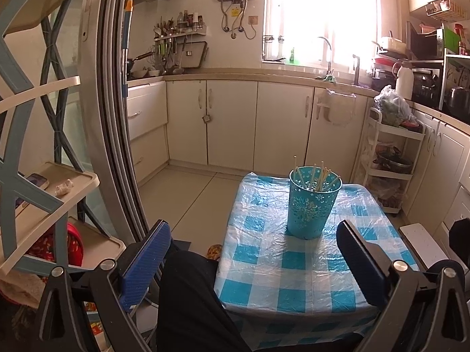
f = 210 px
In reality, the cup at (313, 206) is 10.9 cm wide.
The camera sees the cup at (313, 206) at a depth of 44.4 cm.
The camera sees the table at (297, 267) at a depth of 41.5 cm.
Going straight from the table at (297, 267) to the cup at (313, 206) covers 14.7 cm.
